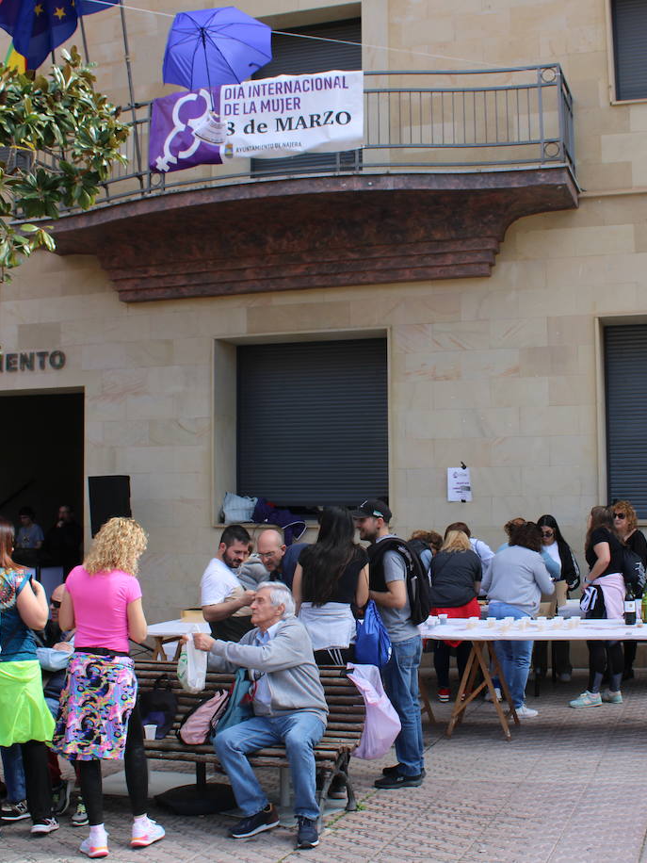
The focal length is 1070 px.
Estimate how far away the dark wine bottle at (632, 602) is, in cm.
821.1
